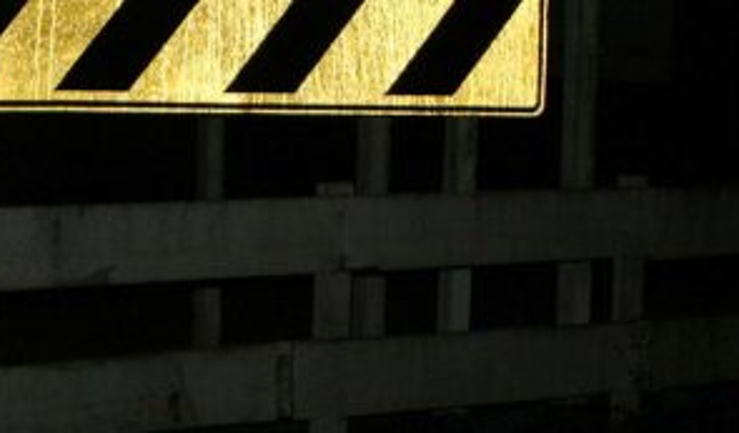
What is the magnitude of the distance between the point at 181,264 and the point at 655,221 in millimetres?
2447

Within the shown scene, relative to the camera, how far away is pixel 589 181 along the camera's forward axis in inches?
424

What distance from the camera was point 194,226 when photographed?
9032 millimetres

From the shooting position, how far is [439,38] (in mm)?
10206

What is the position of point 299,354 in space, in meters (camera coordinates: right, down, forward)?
(-0.26, 0.51, 9.19)

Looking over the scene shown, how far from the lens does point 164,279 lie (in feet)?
29.3

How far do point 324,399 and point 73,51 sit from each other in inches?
65.4

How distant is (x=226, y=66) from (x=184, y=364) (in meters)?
1.49

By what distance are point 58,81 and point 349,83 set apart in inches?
49.6

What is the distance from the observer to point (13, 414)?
27.5ft

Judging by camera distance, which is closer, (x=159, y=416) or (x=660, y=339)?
(x=159, y=416)

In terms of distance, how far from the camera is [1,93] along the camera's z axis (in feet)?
30.7

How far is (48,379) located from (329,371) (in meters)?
1.25

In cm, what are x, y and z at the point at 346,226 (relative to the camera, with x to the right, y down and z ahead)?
(-9, 4, 945)

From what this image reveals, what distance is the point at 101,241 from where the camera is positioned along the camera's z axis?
8.76 meters

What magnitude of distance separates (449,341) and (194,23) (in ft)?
5.29

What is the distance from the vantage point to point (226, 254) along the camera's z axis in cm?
913

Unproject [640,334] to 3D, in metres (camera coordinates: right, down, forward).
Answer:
(1.13, 0.49, 10.32)

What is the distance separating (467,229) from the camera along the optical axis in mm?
9865
